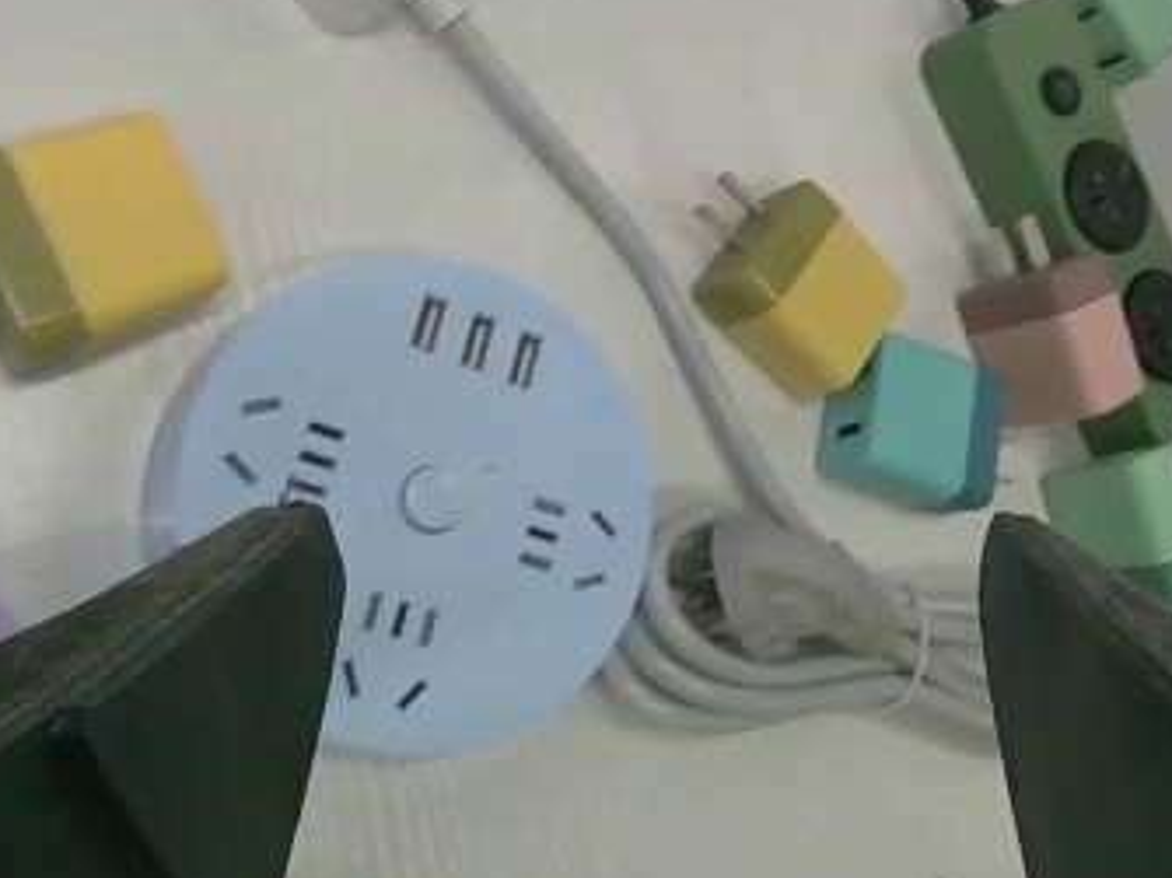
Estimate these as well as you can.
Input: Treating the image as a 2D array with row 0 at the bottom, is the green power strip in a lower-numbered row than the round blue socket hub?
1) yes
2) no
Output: 2) no
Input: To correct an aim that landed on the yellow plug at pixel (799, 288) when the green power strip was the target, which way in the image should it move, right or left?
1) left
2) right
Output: 2) right
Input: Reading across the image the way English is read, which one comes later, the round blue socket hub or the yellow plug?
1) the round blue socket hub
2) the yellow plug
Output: 2) the yellow plug
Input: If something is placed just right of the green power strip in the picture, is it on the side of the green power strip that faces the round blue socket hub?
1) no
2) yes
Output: 1) no
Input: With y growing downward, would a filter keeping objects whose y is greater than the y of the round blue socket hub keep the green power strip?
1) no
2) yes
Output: 1) no
